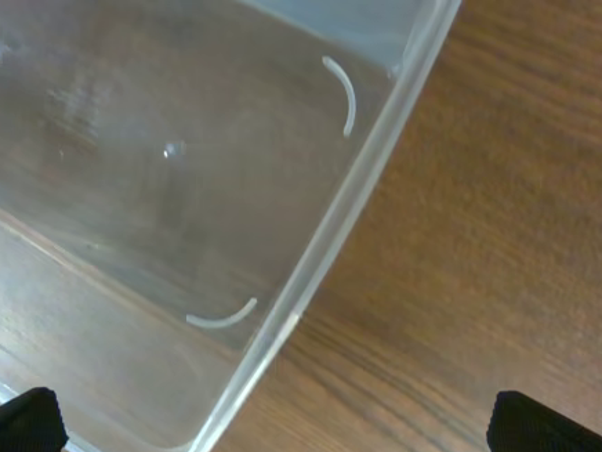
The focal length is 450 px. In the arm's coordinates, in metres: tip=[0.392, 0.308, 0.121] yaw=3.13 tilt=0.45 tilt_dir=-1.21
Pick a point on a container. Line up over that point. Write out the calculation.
Container: pixel (111, 156)
Going straight down, the gripper lands at: (318, 316)
Offset right in the picture: about -0.112 m
Offset up in the picture: about 0.082 m
Picture right, in the arm's axes = (cos(yaw), sin(yaw)) = (cos(3.13), sin(3.13)) = (-1.000, 0.012)
Picture up, in the arm's axes = (-sin(yaw), cos(yaw)) = (-0.012, -1.000)
Move = offset right * picture right + offset up * picture up = -0.112 * (-1.000, 0.012) + 0.082 * (-0.012, -1.000) = (0.111, -0.083) m
Target = tip + move = (0.392, 0.308) + (0.111, -0.083) = (0.503, 0.225) m
Distance to move = sqrt(0.111^2 + (-0.083)^2) = 0.139 m
Already lined up (within 0.02 m)? 0.139 >= 0.02, so no
